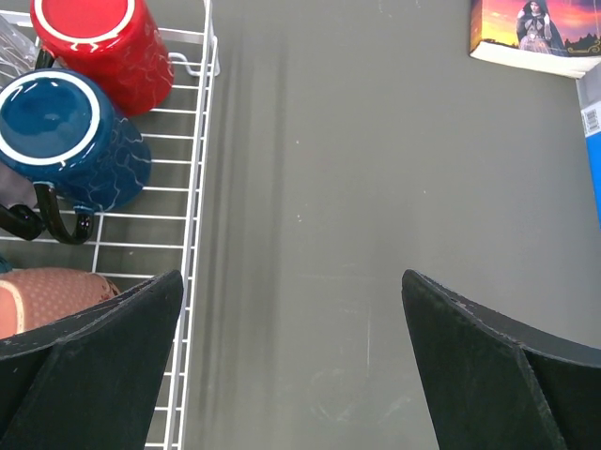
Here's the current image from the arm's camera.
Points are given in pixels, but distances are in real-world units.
How far off is the point at 115,408 from the point at 437,197? A rough figure will do.
376 mm
How much farther off is the point at 437,197 than the point at 115,408? A rough figure will do.
About 309 mm.
The point at 87,382 is how far from the camera? A rough figure will do.
About 82 mm.
